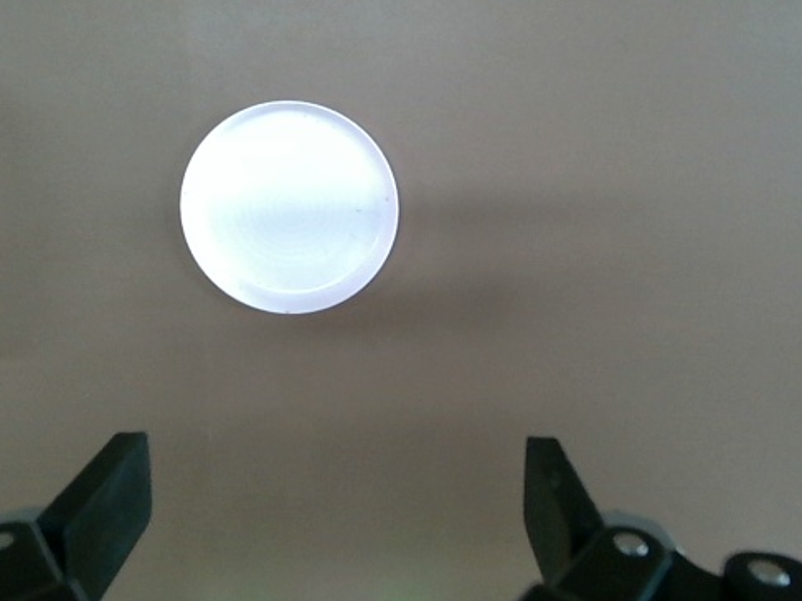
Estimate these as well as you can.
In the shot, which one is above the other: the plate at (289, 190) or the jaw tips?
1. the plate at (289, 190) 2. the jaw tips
1. the plate at (289, 190)
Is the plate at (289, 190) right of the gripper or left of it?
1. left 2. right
1. left
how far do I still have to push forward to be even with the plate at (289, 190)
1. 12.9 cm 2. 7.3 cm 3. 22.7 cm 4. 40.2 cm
4. 40.2 cm
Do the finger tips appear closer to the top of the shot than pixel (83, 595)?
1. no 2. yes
2. yes
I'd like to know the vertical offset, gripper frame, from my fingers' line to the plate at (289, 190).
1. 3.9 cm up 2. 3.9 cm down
1. 3.9 cm up
